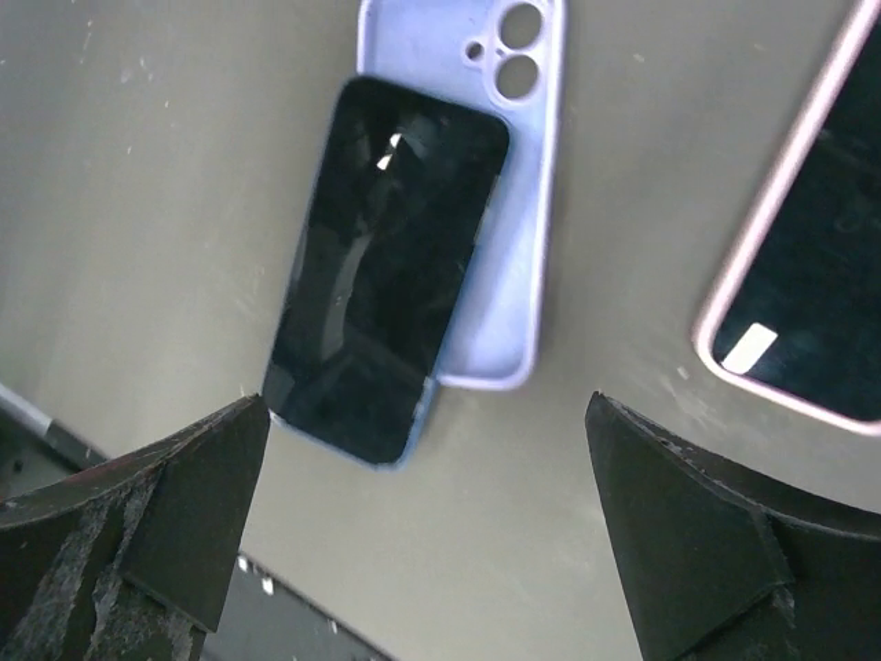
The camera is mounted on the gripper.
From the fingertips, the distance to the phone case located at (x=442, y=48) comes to 14 centimeters.
